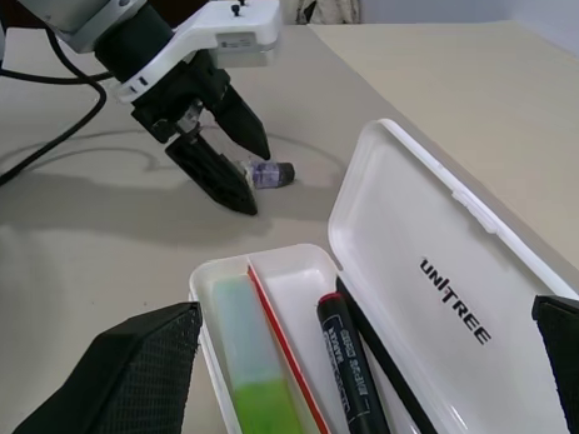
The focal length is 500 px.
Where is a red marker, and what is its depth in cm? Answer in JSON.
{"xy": [365, 408], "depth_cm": 23.7}
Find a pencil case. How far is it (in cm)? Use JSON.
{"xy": [438, 309], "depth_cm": 24.9}
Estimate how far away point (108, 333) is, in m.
0.076
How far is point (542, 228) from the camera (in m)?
0.406
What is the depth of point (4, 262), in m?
0.310
